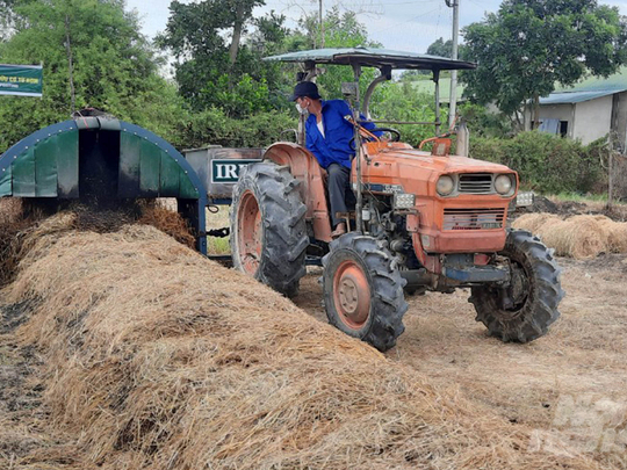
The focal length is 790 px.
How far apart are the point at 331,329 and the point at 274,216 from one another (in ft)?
9.46

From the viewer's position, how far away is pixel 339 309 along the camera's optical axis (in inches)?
264

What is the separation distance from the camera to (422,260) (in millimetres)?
6670

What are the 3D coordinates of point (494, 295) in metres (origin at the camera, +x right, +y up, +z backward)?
(1.65, -0.55, -7.19)

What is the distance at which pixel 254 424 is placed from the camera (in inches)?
132

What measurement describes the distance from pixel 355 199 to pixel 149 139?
304cm

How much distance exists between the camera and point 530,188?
24.9m

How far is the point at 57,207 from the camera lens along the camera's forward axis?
9320 millimetres

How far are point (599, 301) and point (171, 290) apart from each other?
5.63 m

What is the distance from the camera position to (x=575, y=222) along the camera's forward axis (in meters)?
12.8

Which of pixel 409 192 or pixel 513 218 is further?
pixel 513 218

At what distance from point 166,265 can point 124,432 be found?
2818mm

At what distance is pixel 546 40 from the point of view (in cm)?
3006

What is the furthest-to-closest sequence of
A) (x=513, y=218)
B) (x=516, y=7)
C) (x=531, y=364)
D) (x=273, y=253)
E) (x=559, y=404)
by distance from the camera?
(x=516, y=7) > (x=513, y=218) > (x=273, y=253) > (x=531, y=364) > (x=559, y=404)

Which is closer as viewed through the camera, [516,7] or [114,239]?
[114,239]

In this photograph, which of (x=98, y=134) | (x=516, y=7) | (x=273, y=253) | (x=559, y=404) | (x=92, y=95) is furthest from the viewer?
(x=516, y=7)

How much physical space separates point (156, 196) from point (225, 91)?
1494 cm

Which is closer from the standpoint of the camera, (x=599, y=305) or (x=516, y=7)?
(x=599, y=305)

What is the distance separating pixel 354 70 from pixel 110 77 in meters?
15.4

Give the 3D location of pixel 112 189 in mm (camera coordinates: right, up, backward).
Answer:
(-2406, 541, -9358)

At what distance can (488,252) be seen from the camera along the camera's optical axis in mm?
6727

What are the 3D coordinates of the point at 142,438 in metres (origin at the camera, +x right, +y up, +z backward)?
(-0.82, -0.97, -3.74)

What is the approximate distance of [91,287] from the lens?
19.2 ft
